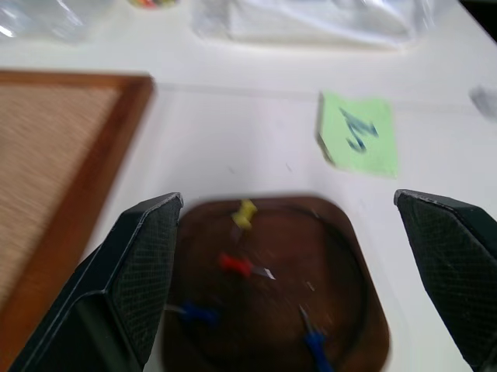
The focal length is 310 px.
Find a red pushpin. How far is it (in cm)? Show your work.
Pixel: (242, 266)
Endpoints: (219, 259), (272, 276)
Size in pixels = sqrt((272 - 219)^2 + (276 - 259)^2) = 56 px
True size: about 2.7 cm
Distance from the camera = focal length * true size / size in pixels = 310 * 2.7 / 56 = 14.9 cm
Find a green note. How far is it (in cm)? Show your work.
Pixel: (356, 129)
Endpoints: (319, 129), (394, 139)
Size in pixels = sqrt((394 - 319)^2 + (139 - 129)^2) = 76 px
True size: about 5.7 cm
Distance from the camera = focal length * true size / size in pixels = 310 * 5.7 / 76 = 23.2 cm
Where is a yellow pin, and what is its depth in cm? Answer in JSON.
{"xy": [242, 217], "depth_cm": 16.7}
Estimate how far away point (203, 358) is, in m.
0.125
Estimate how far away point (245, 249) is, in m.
0.157
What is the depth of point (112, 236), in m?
0.068
